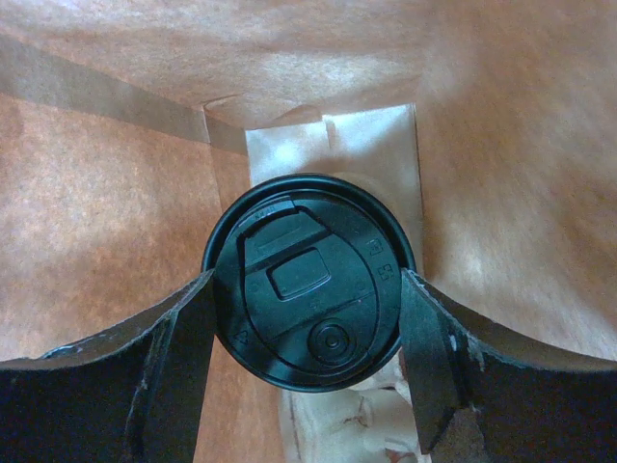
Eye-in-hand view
The spot at <400, 319> appears at a camera distance of 6 inches.
The 3D distance between the spot at <87, 350> and the spot at <269, 313> comes to 3 inches.
The spot at <337, 349> has a depth from the camera of 6 inches.
The distance of the spot at <337, 349> from the spot at <388, 316> is about 1 inch.
The depth at the spot at <393, 244> is 6 inches.
As far as I can tell, the spot at <373, 334> is 5 inches from the camera.
The spot at <388, 316> sits 5 inches from the camera.
